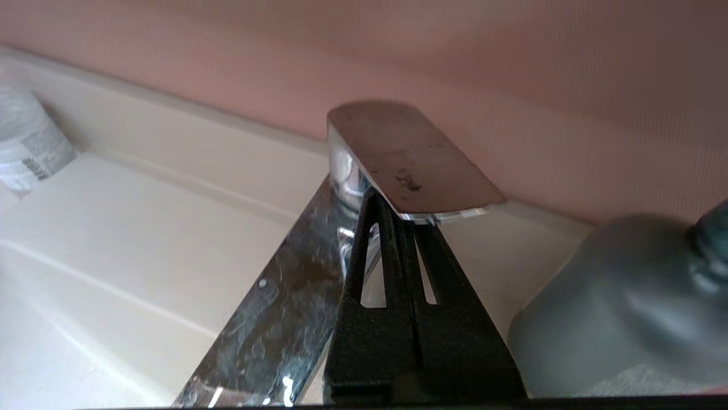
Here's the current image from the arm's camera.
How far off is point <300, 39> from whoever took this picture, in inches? Roughly 8 inches from the viewpoint.
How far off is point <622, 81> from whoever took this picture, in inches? Roughly 6 inches from the viewpoint.
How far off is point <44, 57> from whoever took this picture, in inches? Roughly 12 inches from the viewpoint.
